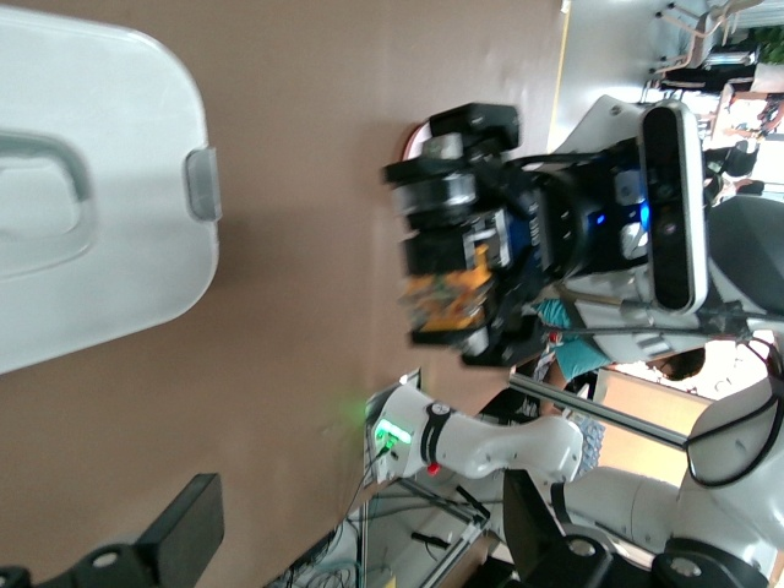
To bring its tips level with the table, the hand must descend 0.447 m.
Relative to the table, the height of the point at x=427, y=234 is 0.403 m.
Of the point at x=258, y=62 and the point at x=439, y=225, the point at x=258, y=62 is lower.
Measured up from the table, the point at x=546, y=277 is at 0.441 m.
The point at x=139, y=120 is 0.140 m above the table.
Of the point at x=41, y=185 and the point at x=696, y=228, the point at x=41, y=185 is lower.
